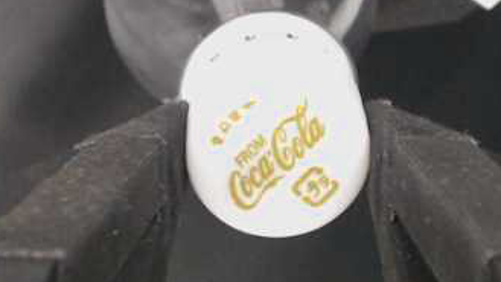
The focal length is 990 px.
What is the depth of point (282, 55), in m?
0.16
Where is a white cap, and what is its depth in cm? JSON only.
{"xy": [276, 144], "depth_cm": 16.0}
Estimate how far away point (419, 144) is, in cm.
12.7
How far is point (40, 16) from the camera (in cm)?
35.1
